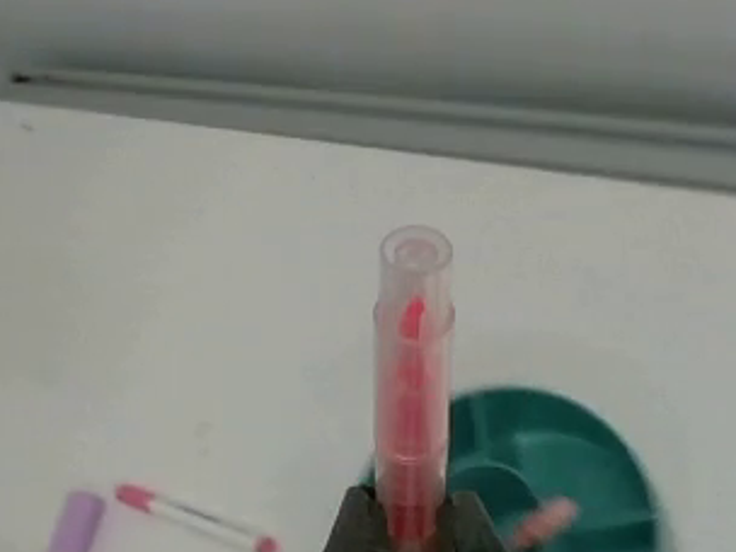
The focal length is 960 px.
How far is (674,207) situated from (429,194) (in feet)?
0.52

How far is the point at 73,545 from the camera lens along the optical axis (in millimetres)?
614

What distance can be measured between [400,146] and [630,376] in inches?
9.37

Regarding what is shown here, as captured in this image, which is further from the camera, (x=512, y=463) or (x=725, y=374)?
(x=725, y=374)

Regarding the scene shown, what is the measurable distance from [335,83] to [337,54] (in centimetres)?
3.8

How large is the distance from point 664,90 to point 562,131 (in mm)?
68

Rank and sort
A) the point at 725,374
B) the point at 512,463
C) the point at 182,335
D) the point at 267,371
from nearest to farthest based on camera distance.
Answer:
the point at 512,463
the point at 725,374
the point at 267,371
the point at 182,335

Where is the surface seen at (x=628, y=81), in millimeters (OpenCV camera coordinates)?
(164, -122, 604)

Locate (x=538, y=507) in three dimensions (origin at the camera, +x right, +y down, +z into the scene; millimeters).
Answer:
(72, 97, 391)

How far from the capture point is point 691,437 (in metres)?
0.49

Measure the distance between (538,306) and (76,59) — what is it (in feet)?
1.70

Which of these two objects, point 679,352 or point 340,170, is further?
point 340,170

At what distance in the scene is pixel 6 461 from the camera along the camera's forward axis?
67.4 centimetres

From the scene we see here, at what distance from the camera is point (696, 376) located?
1.651 ft

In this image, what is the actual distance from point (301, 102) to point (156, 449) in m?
0.28

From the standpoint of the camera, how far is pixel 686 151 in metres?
0.58

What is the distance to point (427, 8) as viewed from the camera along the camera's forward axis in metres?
0.62

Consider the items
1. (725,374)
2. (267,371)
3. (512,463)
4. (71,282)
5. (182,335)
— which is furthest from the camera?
(71,282)

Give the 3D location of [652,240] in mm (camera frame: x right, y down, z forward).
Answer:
(166, -20, 548)

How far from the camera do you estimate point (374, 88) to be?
2.383ft

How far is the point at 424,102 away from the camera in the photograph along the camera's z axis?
68.6 centimetres

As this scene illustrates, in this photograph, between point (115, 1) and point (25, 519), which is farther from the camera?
point (115, 1)

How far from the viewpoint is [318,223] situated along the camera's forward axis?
0.65 m
